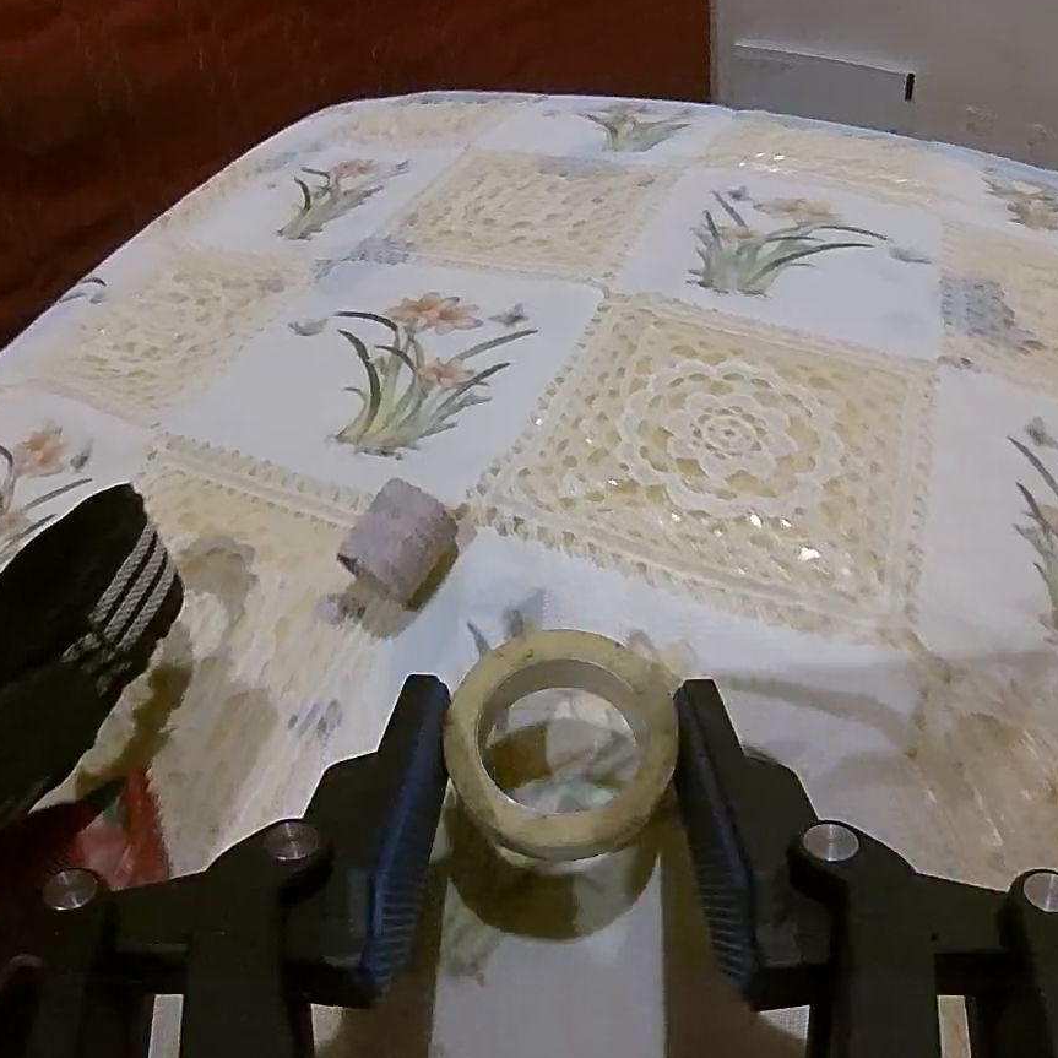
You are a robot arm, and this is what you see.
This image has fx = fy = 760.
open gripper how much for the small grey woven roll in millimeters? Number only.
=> 20
